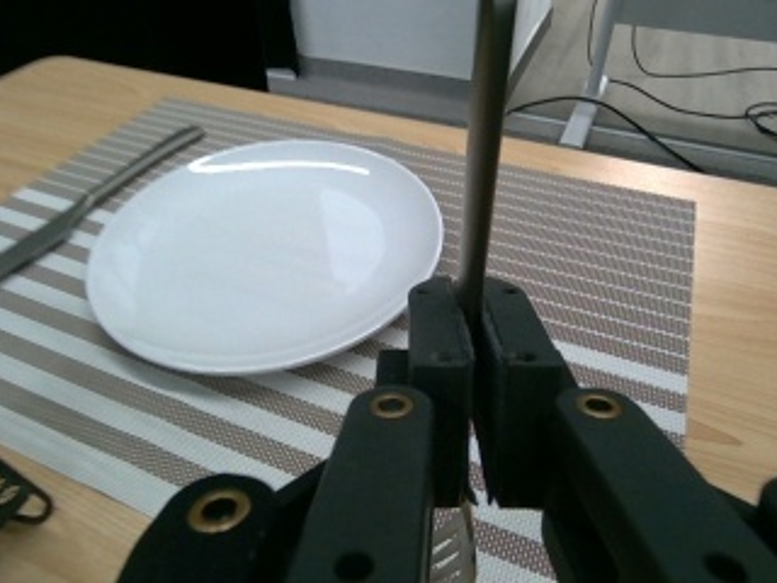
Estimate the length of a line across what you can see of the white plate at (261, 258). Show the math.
True span ≈ 19.6 cm
Edges: (91, 257), (438, 257)
Span in pixels = 438 - 91 = 347 px
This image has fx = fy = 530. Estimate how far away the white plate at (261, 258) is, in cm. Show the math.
Depth = focal length × true span / span in pixels = 530 × 19.6 / 347 = 29.9 cm
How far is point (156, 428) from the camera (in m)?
0.24
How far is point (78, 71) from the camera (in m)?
0.52
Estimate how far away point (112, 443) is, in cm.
23.5
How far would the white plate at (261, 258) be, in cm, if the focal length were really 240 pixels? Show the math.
Depth = focal length × true span / span in pixels = 240 × 19.6 / 347 = 13.6 cm
